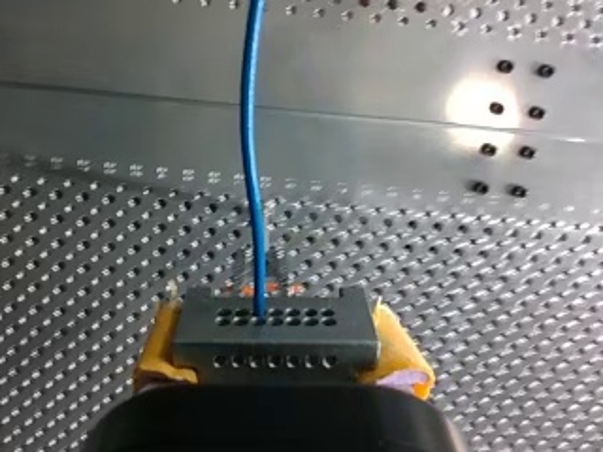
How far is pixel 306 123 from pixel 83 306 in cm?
23.4

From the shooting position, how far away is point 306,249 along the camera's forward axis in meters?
0.458

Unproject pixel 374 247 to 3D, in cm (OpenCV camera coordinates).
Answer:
(5.8, 1.8, 46.1)

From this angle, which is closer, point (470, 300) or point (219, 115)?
point (219, 115)

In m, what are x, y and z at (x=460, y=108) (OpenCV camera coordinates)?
(0.118, -0.087, 0.434)

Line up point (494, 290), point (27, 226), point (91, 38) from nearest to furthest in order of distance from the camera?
1. point (91, 38)
2. point (27, 226)
3. point (494, 290)

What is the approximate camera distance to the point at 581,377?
19.92 inches

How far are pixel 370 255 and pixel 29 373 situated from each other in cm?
30.7

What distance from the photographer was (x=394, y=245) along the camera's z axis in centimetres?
46.2

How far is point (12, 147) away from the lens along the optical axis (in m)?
0.420

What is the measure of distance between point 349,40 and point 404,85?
5.2cm

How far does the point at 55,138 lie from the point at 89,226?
0.072m

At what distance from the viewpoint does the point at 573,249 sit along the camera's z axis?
47.4 centimetres

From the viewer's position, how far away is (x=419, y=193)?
1.478 feet

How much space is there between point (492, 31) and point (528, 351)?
26.5 cm

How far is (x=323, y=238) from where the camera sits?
1.496ft

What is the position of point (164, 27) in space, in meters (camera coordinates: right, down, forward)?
(-0.097, -0.141, 0.404)

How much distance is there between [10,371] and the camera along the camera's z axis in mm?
472

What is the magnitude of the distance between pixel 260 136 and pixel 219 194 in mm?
56

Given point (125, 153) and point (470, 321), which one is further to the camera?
point (470, 321)

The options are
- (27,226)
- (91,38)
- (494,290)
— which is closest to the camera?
(91,38)

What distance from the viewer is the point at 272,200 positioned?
445 millimetres

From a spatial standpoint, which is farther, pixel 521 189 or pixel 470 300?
pixel 470 300
